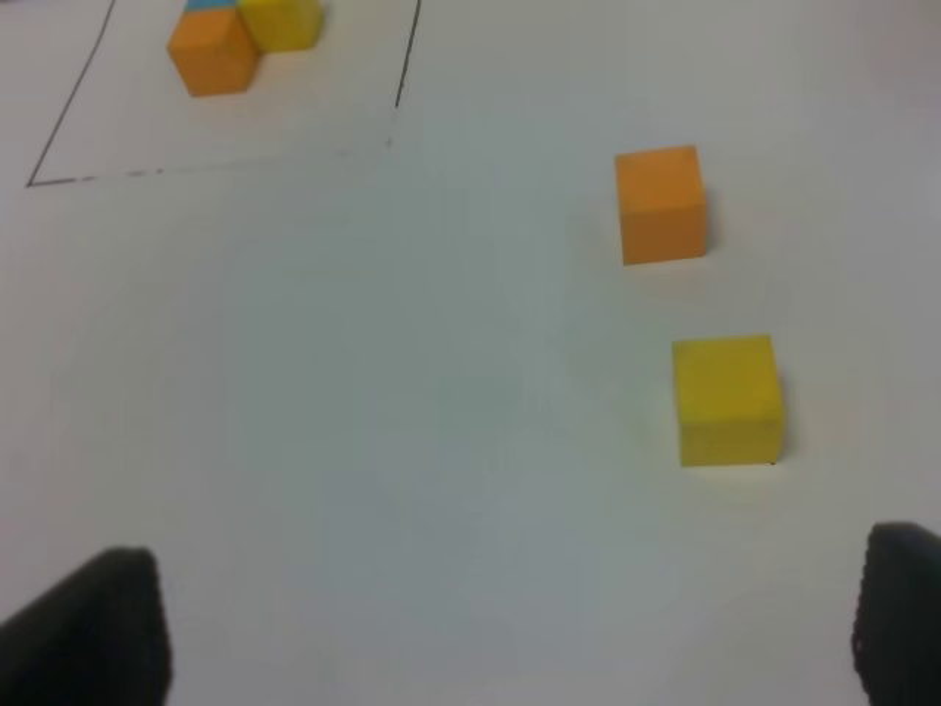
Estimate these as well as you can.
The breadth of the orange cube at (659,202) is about 0.040 metres.
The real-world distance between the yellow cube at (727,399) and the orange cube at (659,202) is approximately 0.116 metres.
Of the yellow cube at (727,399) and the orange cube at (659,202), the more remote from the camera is the orange cube.
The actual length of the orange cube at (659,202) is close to 0.057 metres.
